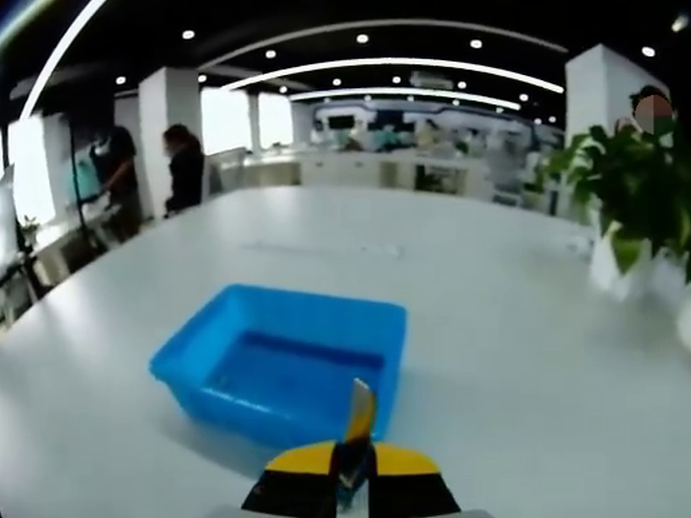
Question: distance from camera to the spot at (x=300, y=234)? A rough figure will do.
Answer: 54 cm

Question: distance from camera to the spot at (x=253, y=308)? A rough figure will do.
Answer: 25 cm

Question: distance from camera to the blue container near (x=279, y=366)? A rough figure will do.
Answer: 23 cm

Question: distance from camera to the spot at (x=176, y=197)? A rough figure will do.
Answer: 154 cm

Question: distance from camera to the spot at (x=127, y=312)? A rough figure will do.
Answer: 31 cm

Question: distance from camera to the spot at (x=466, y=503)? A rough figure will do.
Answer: 11 cm

